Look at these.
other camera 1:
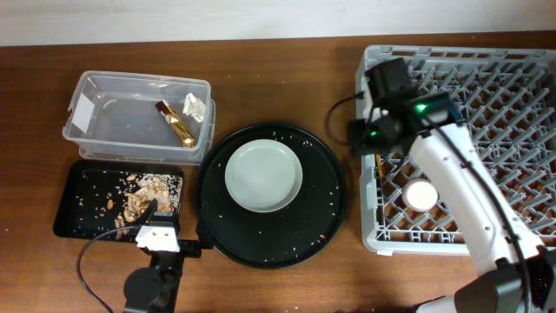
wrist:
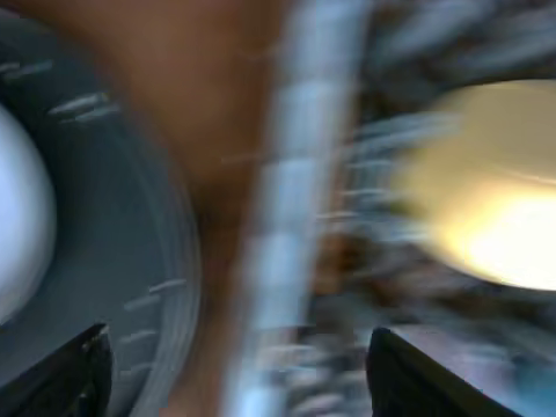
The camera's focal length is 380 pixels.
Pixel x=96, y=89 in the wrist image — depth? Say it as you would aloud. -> ten inches
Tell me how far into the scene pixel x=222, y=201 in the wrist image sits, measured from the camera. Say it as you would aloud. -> eleven inches
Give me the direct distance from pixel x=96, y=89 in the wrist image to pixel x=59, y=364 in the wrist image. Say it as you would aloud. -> nine inches
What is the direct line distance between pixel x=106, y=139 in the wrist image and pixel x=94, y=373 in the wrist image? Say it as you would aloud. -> eight inches
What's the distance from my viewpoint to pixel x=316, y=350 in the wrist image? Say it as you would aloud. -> eleven inches
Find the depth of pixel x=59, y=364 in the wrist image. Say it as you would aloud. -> three inches
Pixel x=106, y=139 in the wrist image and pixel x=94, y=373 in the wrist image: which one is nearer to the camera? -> pixel x=94, y=373 in the wrist image
